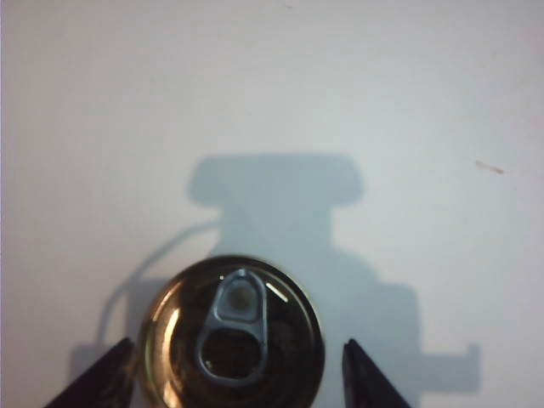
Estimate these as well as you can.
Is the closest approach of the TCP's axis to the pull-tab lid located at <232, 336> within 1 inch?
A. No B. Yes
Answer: B
